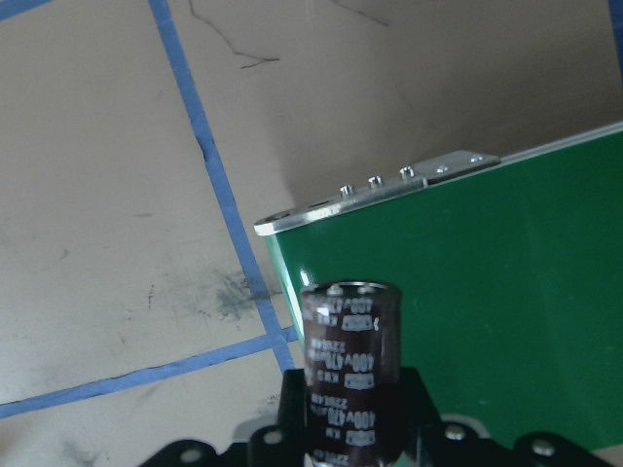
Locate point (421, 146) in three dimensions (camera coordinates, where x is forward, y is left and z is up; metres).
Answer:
(0.266, -0.063, 0.051)

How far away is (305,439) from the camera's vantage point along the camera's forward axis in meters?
0.132

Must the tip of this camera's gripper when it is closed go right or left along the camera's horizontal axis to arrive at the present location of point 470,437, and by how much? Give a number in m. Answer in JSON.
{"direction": "right", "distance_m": 0.026}

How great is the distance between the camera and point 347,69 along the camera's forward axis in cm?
25.9

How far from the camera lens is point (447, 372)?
223 mm

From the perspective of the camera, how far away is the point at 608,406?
22.2 centimetres

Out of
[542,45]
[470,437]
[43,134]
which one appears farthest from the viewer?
[43,134]

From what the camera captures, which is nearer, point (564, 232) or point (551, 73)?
point (564, 232)

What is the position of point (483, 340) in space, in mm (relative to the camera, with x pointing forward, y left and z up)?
(219, -82, -52)

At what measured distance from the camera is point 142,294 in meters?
0.295

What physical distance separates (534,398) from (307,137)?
0.186 m

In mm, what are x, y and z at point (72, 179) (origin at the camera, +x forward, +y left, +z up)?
(282, 152, 33)

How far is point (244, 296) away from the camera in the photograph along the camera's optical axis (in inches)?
11.49

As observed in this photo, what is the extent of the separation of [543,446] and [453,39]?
21.9 cm

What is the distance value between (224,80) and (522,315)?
0.676 ft

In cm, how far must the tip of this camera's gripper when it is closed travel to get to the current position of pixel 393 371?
3.6

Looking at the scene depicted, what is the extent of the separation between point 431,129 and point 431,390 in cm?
14.5

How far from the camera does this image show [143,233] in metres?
0.287

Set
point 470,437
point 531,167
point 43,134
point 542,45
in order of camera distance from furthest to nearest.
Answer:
1. point 43,134
2. point 542,45
3. point 531,167
4. point 470,437

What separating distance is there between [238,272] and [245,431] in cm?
11.5

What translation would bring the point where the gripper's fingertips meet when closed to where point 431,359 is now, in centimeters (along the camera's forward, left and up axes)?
(6.2, -4.5, -0.4)

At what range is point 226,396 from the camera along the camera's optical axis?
308 mm

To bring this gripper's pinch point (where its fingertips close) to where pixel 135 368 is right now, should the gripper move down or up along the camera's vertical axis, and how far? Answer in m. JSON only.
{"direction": "down", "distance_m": 0.034}

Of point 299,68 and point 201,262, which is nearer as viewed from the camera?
point 299,68

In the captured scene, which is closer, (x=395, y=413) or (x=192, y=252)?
(x=395, y=413)

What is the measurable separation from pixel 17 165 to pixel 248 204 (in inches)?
5.84

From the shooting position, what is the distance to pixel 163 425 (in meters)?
0.315
